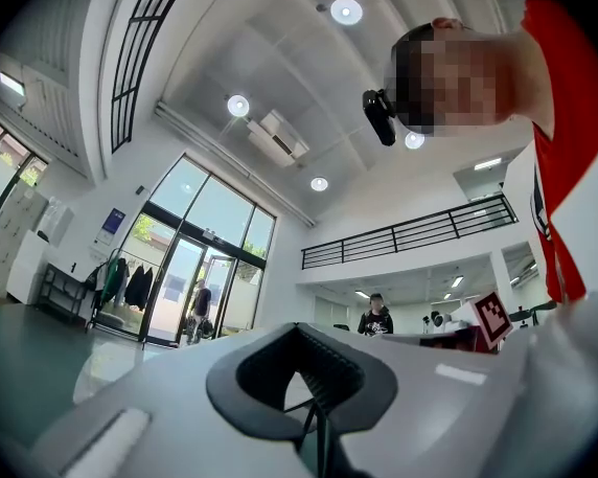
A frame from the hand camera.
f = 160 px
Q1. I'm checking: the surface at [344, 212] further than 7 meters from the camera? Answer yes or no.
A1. No.

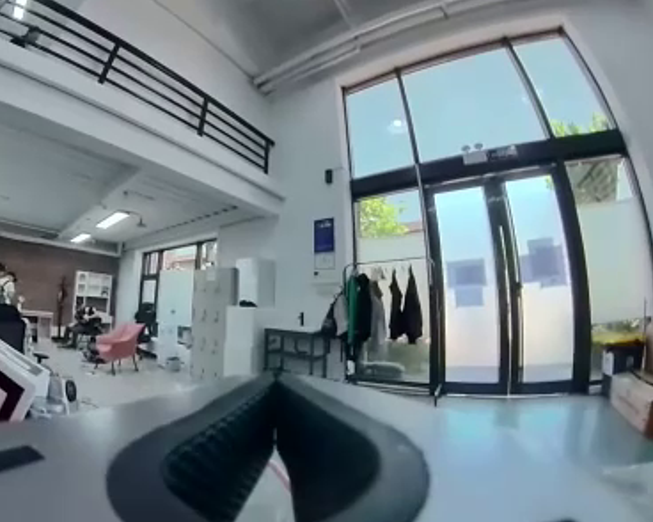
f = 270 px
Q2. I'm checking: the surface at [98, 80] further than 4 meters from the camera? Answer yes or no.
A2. No.

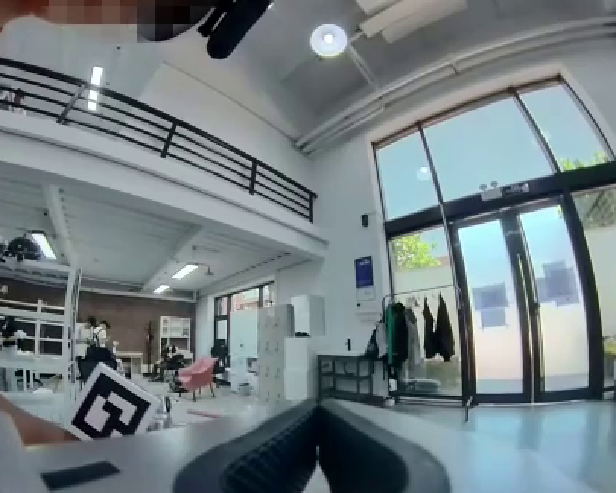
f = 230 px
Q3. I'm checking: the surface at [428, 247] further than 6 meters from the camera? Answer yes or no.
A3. No.

